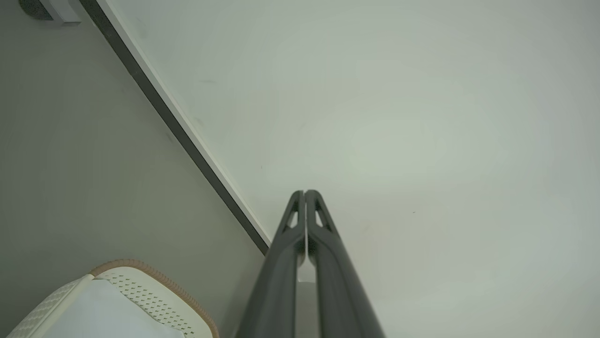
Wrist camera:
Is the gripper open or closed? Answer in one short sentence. The gripper is closed, with its fingertips together.
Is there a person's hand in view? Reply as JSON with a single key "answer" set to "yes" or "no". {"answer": "no"}
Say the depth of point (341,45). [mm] 523 millimetres
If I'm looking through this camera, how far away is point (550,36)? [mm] 458 millimetres
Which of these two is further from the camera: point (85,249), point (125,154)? point (125,154)
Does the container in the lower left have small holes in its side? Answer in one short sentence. Yes, its side has rows of small holes.
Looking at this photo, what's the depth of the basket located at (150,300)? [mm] 409 millimetres
